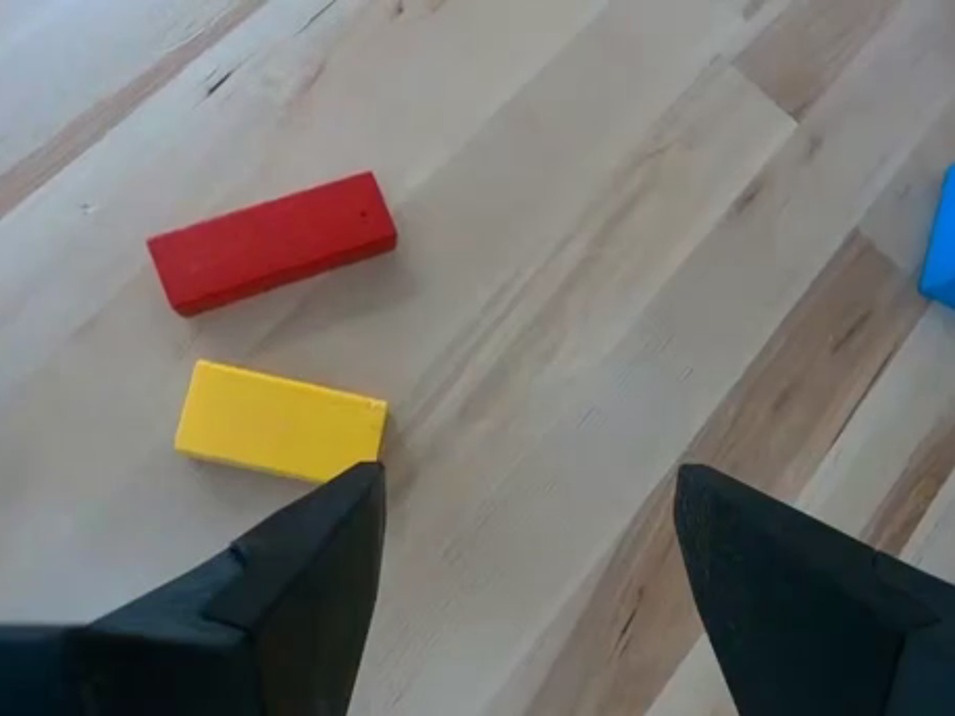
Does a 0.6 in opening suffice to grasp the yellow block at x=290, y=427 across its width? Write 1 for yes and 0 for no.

0

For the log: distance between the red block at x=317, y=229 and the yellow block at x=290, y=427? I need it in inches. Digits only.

2.6

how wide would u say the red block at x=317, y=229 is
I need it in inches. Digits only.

1.0

